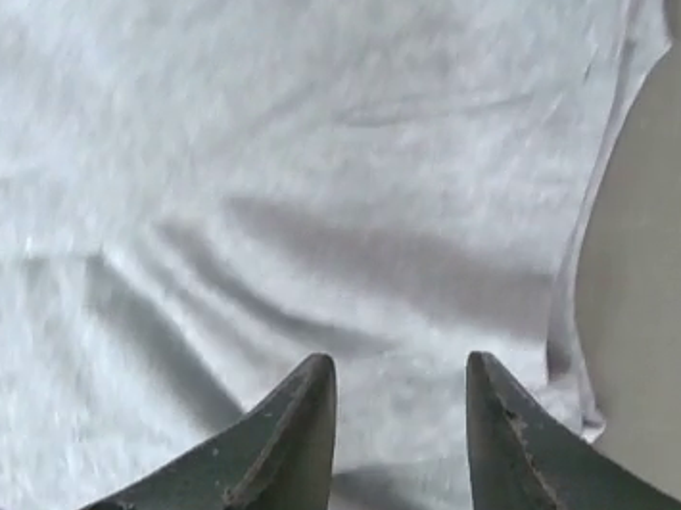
The camera sees the point at (258, 171) at a depth of two hundred eighty-nine millimetres.
The camera sees the point at (165, 208) at a depth of three hundred two millimetres.
The camera sees the point at (129, 115) at a depth of two hundred ninety-three millimetres.
The camera sees the point at (492, 102) at a depth of two hundred sixty millimetres.
The camera sees the point at (568, 441) at a depth of ninety-six millimetres.
The camera sees the point at (524, 311) at a depth of two hundred eighty millimetres.
Seen from the camera, the point at (616, 503) lies at a depth of seventy-five millimetres.
In the real scene, the point at (616, 503) and the point at (258, 171) are separated by two hundred thirty millimetres, point to point.
